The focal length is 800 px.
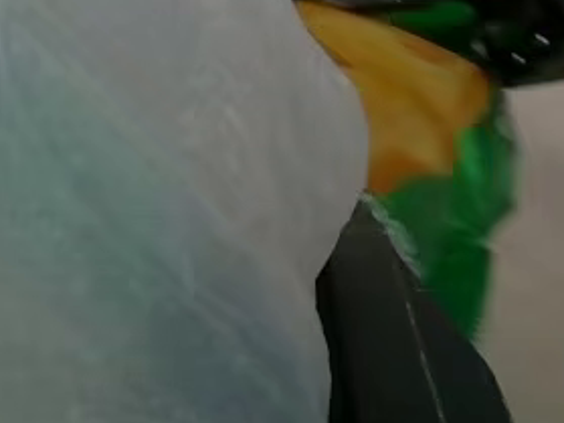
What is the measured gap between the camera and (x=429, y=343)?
0.068m

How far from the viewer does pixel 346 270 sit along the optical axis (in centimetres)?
7.2

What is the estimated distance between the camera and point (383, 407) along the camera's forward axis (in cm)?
6.3

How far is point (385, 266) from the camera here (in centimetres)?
7.4

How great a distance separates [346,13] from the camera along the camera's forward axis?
0.143 metres

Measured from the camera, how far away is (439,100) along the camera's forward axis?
13.9 cm

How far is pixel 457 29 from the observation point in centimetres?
17.3

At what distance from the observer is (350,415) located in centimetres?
6.3

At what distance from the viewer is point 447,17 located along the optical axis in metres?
0.168
